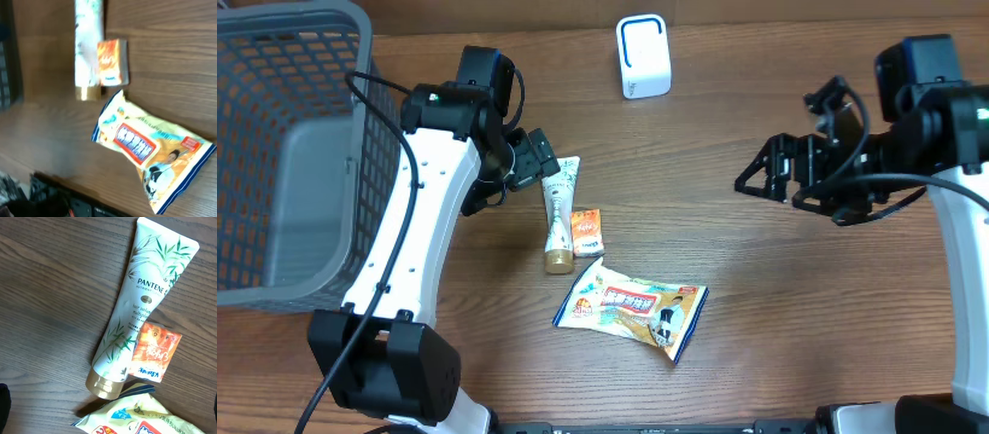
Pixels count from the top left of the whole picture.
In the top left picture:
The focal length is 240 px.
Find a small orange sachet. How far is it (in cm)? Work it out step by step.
Pixel: (112, 62)
Edge pixels: (113, 39), (113, 86)
Size in pixels = 86 − 39 = 47 px
True size ≈ 7.8 cm
Depth = focal length × true size ÷ size in pixels = 240 × 7.8 ÷ 47 = 39.8 cm
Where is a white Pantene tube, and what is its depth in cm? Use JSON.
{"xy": [88, 44], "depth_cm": 41.8}
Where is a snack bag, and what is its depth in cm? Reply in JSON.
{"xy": [154, 151], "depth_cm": 36.9}
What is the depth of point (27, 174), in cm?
73.2
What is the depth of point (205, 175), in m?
0.39
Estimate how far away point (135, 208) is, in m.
0.49
